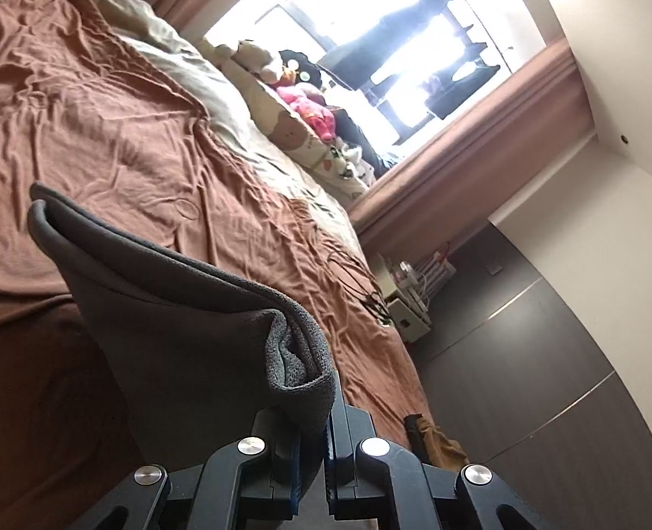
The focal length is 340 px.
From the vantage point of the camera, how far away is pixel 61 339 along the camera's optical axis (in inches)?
9.63

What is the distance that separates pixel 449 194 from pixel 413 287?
61.1cm

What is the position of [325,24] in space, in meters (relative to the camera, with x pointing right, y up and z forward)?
(0.018, 1.571, 1.761)

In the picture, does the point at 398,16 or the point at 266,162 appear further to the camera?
the point at 398,16

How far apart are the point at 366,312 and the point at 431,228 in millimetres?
1301

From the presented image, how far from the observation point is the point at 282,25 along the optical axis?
1785 mm

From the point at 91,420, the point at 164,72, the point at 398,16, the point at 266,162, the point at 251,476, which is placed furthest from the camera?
the point at 398,16

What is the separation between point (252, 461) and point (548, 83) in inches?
88.31

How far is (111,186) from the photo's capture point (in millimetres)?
474

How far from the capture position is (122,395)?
0.265 metres

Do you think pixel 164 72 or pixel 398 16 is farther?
pixel 398 16

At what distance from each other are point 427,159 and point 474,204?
536 mm

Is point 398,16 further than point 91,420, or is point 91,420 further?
point 398,16

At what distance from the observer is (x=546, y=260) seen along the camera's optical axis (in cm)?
175.8

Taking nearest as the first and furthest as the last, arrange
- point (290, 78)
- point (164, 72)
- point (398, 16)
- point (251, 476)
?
point (251, 476), point (164, 72), point (398, 16), point (290, 78)

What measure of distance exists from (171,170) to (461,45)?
2.171m

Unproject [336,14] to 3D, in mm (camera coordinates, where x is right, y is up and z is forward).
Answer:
(92, 1630, 1719)

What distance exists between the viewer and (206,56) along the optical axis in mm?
1335

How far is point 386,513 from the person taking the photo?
6.2cm

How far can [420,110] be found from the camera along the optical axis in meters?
2.414

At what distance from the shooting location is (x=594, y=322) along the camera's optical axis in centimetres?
134.6

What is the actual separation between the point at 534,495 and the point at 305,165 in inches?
81.80

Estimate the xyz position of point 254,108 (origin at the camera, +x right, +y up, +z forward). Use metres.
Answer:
(-0.354, 0.813, 1.563)
